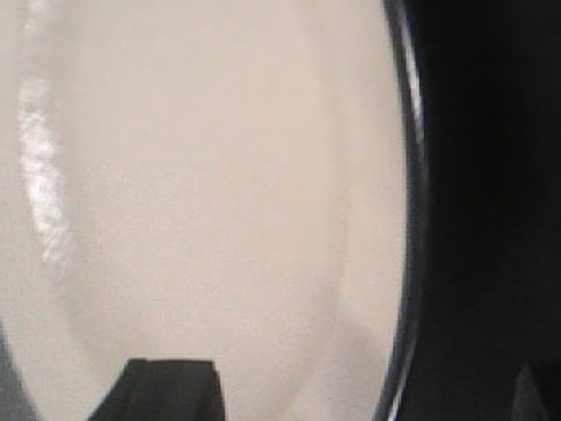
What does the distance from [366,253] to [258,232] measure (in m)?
0.051

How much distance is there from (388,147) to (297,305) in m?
0.063

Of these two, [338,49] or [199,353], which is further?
[199,353]

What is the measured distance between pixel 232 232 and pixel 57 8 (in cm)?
10.4

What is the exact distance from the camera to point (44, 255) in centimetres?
29.6

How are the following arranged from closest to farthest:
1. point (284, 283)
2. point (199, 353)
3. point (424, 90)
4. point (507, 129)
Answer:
point (424, 90), point (507, 129), point (284, 283), point (199, 353)

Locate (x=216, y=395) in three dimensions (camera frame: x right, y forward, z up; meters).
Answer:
(-0.008, 0.107, -0.024)

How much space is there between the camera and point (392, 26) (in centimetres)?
14.4

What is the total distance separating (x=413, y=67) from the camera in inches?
5.55

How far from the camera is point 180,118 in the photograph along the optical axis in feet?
0.787

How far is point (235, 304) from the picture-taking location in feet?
0.763

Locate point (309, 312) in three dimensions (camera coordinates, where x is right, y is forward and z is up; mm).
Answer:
(7, 208, -26)

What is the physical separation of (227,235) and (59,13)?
102 mm

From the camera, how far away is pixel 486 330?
18.3 cm

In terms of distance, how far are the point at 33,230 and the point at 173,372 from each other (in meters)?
0.205

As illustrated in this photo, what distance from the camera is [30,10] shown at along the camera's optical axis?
0.926 ft

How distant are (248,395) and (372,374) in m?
0.067

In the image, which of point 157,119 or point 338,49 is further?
point 157,119

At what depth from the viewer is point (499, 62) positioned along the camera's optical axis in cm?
16.8

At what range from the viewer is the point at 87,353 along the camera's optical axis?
0.281 m

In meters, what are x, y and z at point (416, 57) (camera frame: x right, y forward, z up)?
(0.024, 0.140, 0.027)

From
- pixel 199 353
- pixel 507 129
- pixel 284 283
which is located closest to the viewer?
pixel 507 129
